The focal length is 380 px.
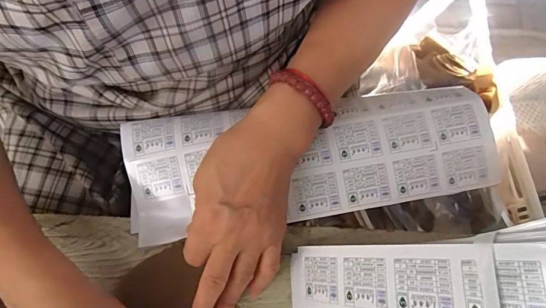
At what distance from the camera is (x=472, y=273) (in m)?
0.202

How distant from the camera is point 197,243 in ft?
0.921

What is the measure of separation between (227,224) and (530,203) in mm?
663

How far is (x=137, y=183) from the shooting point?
1.145 feet

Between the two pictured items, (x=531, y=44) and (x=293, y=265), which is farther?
(x=531, y=44)

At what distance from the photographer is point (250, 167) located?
0.278 meters

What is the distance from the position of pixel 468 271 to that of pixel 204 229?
170 millimetres

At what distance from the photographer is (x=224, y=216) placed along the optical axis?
271 mm

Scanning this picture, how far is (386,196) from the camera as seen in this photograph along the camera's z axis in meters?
0.336

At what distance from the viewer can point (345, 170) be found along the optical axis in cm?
33.4

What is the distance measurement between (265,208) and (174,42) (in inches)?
5.23

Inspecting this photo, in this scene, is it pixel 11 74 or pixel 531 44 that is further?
pixel 531 44

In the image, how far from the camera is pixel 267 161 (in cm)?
28.1

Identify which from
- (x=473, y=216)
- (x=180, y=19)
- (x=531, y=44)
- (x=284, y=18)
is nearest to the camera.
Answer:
(x=180, y=19)

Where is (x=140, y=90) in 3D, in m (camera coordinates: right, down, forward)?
(-0.124, -0.059, 0.356)

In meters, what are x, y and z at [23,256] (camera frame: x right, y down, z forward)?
(-0.179, 0.073, 0.272)

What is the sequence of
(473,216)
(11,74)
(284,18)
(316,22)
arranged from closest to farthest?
(284,18) → (316,22) → (11,74) → (473,216)

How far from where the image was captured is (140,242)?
0.341 metres

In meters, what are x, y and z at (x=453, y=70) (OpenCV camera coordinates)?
(0.355, -0.164, 0.748)

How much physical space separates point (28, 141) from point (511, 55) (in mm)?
1131

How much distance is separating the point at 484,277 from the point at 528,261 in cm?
2.3

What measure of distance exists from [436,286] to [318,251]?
10.4 centimetres
